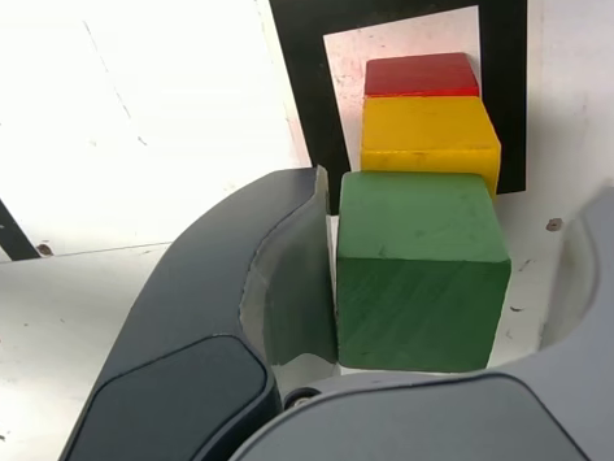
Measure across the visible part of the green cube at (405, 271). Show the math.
True span ≈ 3.8 cm
Opposite edges: (336, 269), (509, 275)
Span in pixels = sqrt((509 - 336)^2 + (275 - 269)^2) = 173 px
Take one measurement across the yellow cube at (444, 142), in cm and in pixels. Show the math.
True span ≈ 4.0 cm
Opposite edges: (363, 136), (500, 147)
Span in pixels = sqrt((500 - 363)^2 + (147 - 136)^2) = 137 px
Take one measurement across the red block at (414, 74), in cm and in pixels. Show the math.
True span ≈ 3.9 cm
Opposite edges: (366, 75), (472, 74)
Span in pixels = sqrt((472 - 366)^2 + (75 - 74)^2) = 106 px
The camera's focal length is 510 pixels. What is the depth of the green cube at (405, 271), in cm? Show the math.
Distance = focal length * true span / span in pixels = 510 * 3.8 / 173 = 11.2 cm
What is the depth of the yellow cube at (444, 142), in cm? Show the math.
Distance = focal length * true span / span in pixels = 510 * 4.0 / 137 = 14.9 cm
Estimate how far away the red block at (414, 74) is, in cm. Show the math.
Distance = focal length * true span / span in pixels = 510 * 3.9 / 106 = 18.8 cm
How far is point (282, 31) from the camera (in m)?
0.205
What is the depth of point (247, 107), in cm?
22.6
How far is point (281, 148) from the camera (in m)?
0.236
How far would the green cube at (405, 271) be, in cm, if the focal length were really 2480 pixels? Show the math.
Distance = focal length * true span / span in pixels = 2480 * 3.8 / 173 = 54.5 cm
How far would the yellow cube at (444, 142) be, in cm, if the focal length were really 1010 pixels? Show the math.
Distance = focal length * true span / span in pixels = 1010 * 4.0 / 137 = 29.5 cm
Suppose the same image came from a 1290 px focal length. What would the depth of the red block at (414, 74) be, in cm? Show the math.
Distance = focal length * true span / span in pixels = 1290 * 3.9 / 106 = 47.5 cm
